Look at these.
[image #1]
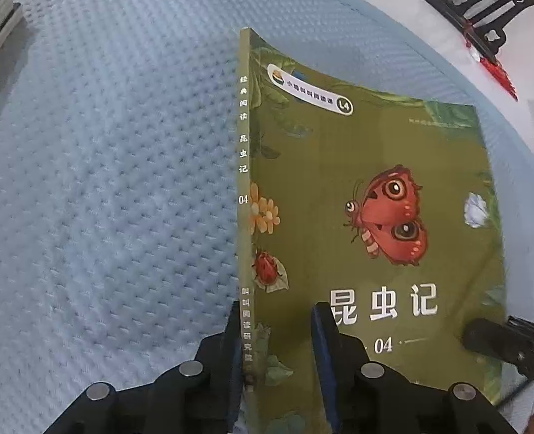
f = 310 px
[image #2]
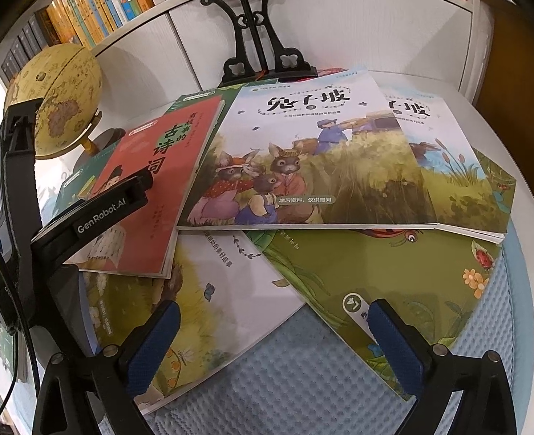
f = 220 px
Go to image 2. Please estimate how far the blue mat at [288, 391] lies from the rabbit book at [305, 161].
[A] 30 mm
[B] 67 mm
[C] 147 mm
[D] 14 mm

[C]

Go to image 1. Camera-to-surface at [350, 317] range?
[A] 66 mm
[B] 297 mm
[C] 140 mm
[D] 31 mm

[C]

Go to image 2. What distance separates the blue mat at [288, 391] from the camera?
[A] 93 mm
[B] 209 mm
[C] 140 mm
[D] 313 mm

[A]

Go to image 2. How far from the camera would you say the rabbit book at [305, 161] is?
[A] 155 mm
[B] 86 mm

[A]

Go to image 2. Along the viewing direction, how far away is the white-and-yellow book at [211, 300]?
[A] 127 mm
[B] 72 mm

[A]

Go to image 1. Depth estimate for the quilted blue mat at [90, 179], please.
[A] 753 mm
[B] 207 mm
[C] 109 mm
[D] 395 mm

[C]

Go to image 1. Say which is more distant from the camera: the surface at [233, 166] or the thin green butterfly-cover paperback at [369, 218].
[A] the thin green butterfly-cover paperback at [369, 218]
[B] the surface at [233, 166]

[A]

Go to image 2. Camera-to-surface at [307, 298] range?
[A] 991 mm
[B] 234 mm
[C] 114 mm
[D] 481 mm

[C]

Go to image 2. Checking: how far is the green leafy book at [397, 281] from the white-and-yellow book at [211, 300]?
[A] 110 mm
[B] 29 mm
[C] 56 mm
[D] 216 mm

[A]

